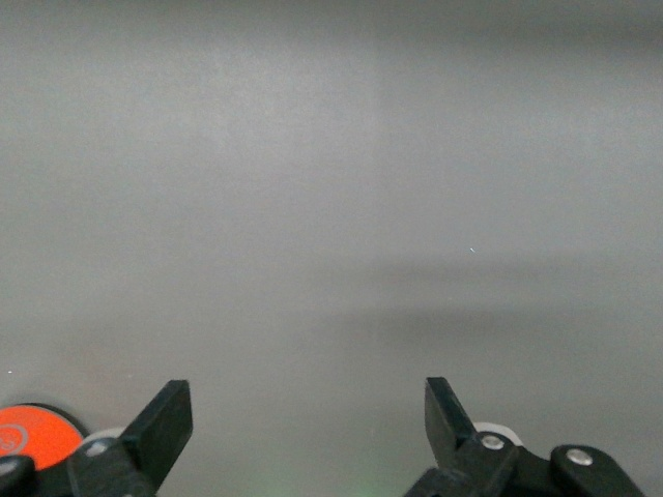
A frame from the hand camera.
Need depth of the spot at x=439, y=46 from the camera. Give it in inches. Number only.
20.2
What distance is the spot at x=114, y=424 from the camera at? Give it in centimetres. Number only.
63.4
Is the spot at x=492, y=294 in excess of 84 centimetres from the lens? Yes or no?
no
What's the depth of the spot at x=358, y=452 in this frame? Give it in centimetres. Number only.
64.4
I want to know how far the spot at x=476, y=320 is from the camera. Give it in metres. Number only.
0.594
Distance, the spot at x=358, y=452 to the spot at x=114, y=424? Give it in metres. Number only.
0.393
